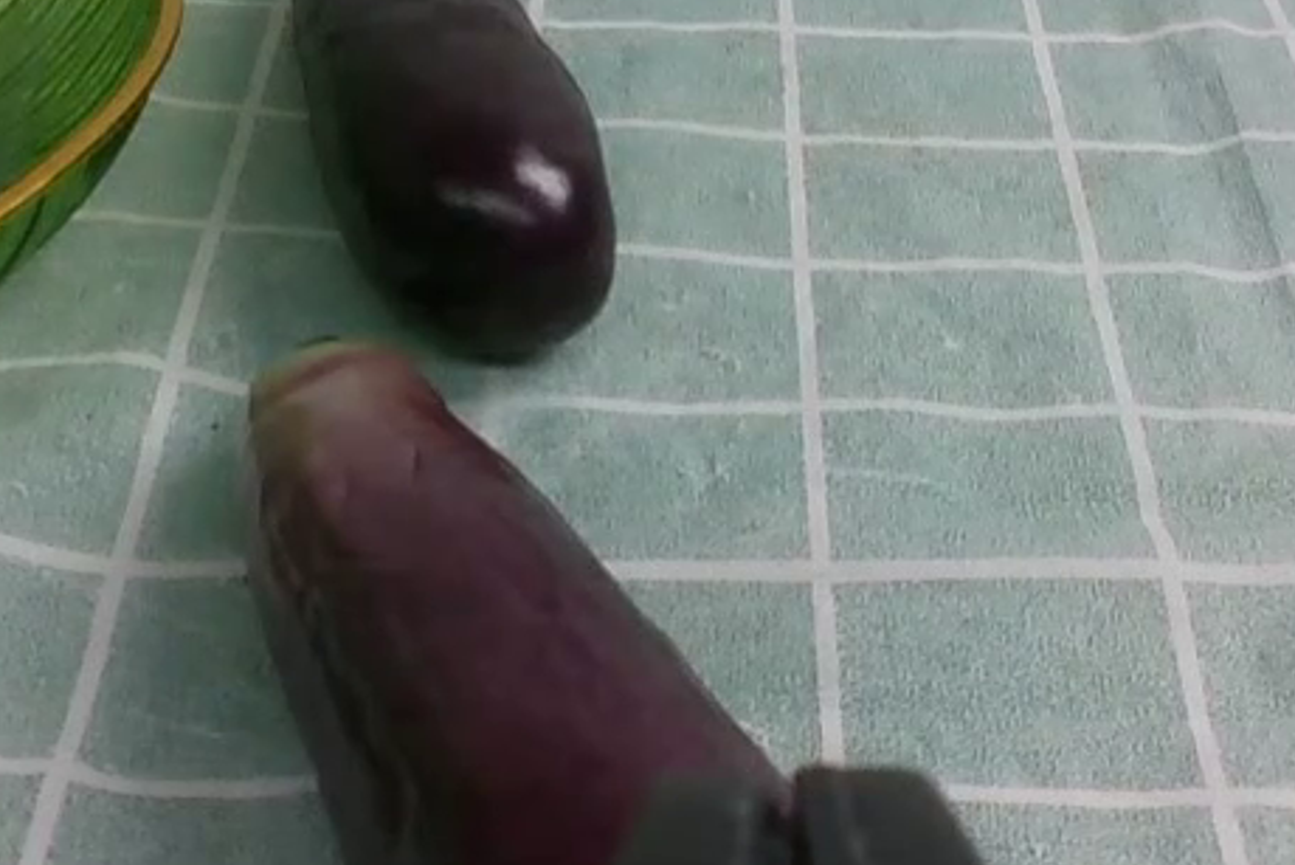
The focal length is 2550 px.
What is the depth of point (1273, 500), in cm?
36.7
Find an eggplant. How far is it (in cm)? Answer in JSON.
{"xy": [449, 116], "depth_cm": 37.9}
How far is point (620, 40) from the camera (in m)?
0.48
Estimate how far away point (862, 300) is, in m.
0.41
